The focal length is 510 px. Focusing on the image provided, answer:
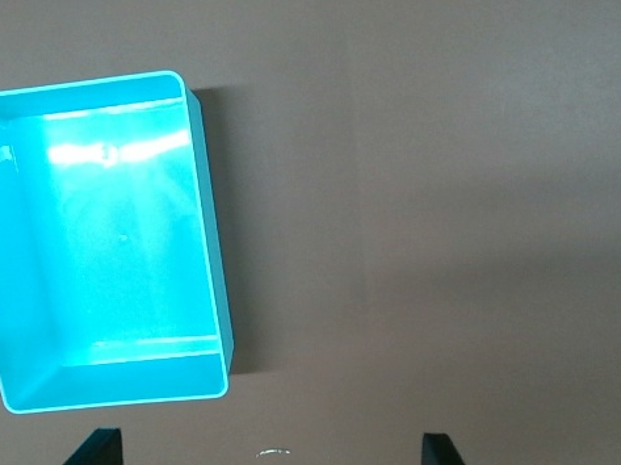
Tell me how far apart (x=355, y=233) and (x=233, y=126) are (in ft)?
0.59

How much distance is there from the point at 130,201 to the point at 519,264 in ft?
1.49

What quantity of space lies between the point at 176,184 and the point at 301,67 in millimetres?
190

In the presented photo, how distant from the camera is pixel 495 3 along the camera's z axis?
0.55m

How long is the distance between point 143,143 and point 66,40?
13.5 centimetres

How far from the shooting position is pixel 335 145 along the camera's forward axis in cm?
57.4

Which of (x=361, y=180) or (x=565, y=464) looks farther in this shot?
(x=565, y=464)

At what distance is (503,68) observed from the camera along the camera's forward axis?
22.11 inches

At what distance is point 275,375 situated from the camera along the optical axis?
0.61 m

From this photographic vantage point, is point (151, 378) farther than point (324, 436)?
No

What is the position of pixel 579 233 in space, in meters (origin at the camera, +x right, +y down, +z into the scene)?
(0.308, 0.001, 0.585)

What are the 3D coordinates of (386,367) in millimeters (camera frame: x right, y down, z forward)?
(92, 164, 610)

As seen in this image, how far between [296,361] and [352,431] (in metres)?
0.12

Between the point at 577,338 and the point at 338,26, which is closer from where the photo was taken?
the point at 338,26

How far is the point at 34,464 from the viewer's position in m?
0.63

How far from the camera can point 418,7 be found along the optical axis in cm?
55.4

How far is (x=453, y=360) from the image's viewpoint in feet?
2.00

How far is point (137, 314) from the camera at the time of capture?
60.6 cm

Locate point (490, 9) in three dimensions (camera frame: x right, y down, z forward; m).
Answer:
(0.189, -0.234, 0.554)

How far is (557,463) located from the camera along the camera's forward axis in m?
0.63

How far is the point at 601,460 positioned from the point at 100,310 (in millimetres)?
654
